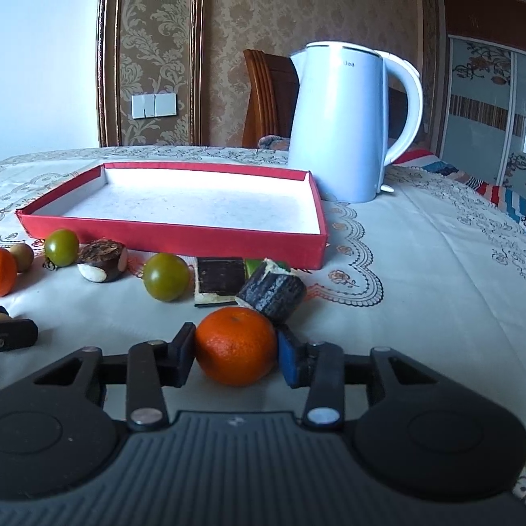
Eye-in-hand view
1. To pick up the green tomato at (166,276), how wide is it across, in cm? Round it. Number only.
3
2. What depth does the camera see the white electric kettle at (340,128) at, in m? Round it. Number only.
0.37
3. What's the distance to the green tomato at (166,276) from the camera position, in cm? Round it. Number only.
20
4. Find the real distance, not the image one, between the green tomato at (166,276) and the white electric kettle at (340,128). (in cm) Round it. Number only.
31
